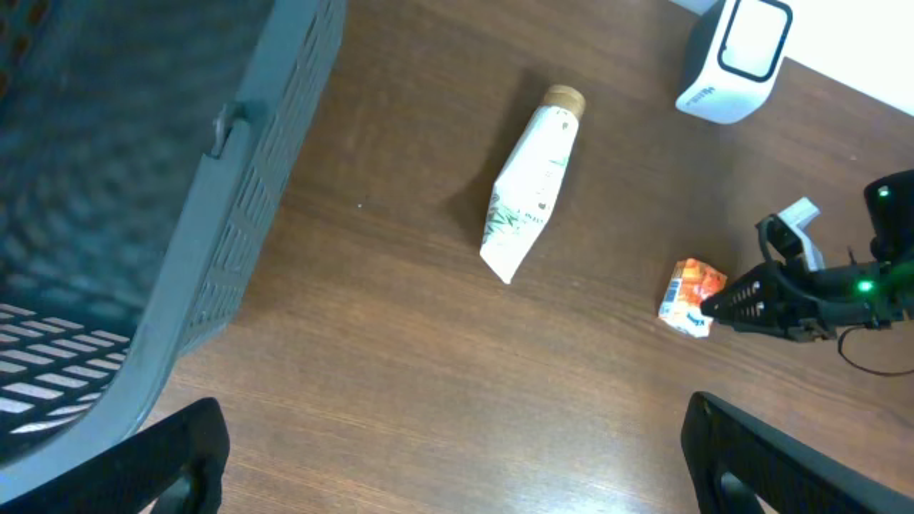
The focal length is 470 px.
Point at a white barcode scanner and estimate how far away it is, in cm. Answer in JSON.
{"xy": [734, 49], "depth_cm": 51.4}
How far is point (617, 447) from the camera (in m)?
0.503
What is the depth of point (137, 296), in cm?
41.8
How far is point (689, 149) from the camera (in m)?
0.571
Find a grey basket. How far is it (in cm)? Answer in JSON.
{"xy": [140, 192], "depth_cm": 43.1}
